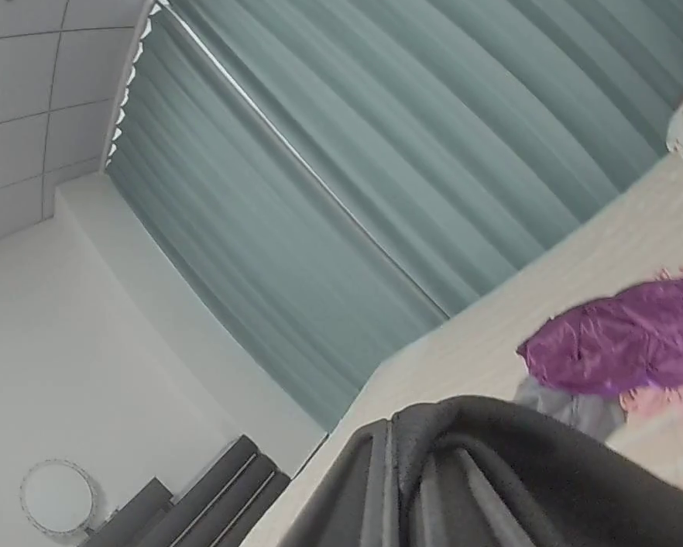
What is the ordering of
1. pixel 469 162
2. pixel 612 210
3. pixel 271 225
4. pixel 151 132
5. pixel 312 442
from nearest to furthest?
pixel 612 210, pixel 469 162, pixel 271 225, pixel 151 132, pixel 312 442

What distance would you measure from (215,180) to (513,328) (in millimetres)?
2000

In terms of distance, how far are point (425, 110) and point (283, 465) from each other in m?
2.511

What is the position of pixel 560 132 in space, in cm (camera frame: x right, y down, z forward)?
(81.7, -51.5, 130.2)

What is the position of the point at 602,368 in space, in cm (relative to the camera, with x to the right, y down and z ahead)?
(33.2, 13.2, 45.2)

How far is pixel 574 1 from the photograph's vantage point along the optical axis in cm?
106.1

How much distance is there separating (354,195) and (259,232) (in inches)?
29.15

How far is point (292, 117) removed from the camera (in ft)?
6.234

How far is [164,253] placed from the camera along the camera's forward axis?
3092 millimetres

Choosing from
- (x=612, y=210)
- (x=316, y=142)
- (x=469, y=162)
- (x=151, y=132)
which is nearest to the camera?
(x=612, y=210)

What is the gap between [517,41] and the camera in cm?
122.9

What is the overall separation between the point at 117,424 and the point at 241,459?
90.5 centimetres

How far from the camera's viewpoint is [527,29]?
1190 millimetres

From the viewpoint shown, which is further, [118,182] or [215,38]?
[118,182]

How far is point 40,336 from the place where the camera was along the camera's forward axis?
263.0 centimetres

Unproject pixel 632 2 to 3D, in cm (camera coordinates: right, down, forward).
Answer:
(99.1, -91.4, 96.3)

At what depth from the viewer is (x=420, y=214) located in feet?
5.806

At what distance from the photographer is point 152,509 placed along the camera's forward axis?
2.220 meters

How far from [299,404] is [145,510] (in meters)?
1.297

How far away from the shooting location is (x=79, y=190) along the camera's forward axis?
9.610 ft

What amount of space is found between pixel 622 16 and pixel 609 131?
0.423 metres

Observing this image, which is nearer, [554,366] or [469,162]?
[554,366]

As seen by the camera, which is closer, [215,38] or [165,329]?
[215,38]
